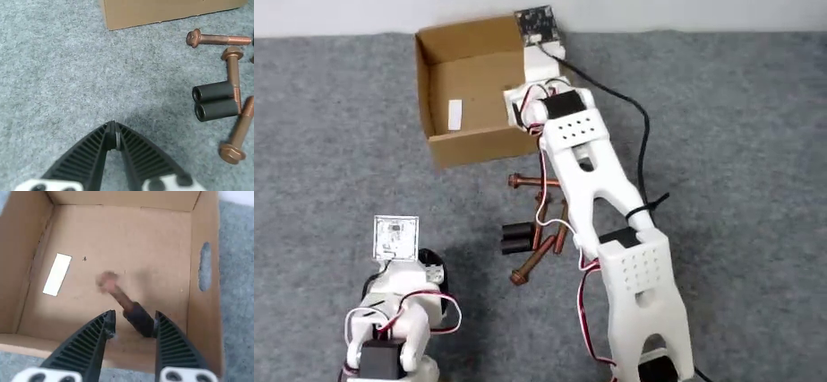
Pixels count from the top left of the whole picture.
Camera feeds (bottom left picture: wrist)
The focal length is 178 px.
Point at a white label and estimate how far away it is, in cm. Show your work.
Location: (57, 274)
Edge pixels: (49, 294), (65, 254)
Size in the image = √((65 − 49)² + (294 − 254)²) = 43 px
True size ≈ 5.1 cm
Distance from the camera = focal length × true size / size in the image = 178 × 5.1 / 43 = 21.1 cm
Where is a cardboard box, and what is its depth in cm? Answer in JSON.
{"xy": [204, 310], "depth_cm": 15.0}
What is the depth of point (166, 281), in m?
0.20
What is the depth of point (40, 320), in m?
0.20
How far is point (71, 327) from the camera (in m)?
0.19
